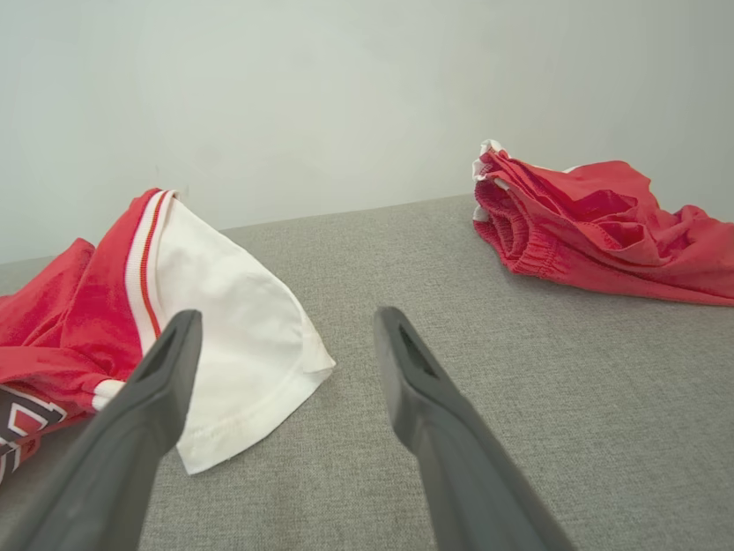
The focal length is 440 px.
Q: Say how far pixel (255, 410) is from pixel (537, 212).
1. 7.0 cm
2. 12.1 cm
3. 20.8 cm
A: 3.
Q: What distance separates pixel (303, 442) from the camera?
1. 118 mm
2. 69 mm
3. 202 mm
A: 3.
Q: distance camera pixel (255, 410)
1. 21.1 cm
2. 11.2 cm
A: 1.
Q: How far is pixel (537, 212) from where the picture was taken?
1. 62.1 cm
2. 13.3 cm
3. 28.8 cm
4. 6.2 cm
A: 3.
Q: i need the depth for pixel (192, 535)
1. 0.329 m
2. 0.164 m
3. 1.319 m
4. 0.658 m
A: 2.
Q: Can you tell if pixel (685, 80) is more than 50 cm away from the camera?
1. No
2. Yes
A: 2.
